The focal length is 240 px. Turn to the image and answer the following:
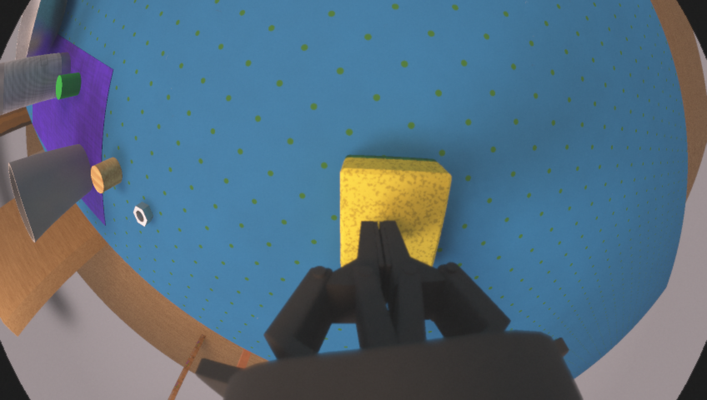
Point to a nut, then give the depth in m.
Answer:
[145,212], 0.160 m

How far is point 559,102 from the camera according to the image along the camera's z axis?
0.371ft

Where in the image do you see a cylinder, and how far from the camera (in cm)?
(106, 174), 13.2 cm

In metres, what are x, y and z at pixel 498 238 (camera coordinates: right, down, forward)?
(0.114, 0.031, 0.161)

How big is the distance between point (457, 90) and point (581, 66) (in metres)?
0.12

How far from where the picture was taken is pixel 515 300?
0.19m

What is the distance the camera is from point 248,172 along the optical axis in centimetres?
14.9

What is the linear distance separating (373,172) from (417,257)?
2.25 inches

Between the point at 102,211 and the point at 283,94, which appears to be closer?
the point at 283,94

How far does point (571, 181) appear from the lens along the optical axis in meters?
0.14

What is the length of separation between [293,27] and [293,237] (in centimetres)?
14.1

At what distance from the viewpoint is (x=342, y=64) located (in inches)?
4.67

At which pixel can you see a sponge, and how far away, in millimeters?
[392,198], 117 millimeters

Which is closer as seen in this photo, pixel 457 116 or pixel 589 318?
pixel 457 116

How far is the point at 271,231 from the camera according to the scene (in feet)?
0.55

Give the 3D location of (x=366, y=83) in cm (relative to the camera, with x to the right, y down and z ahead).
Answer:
(0.7, -6.6, 12.3)

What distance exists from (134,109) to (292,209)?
0.17m

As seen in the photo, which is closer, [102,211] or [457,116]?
[457,116]

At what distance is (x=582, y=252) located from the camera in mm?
165

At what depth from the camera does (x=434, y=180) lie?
0.11 m
